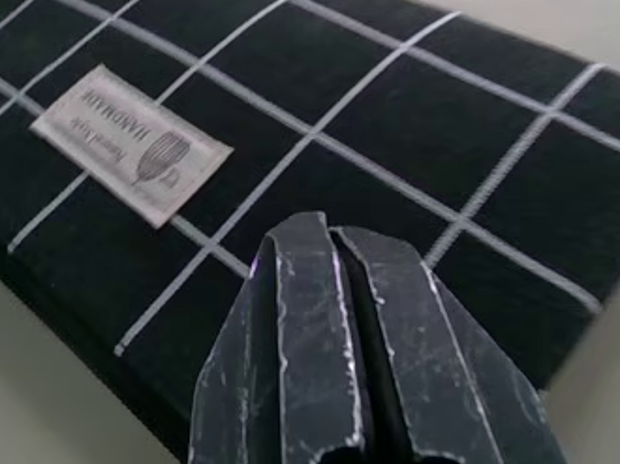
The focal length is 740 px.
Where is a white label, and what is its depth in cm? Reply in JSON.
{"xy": [126, 141], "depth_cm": 17.8}
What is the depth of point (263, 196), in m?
0.162
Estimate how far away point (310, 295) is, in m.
0.071
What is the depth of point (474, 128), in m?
0.161
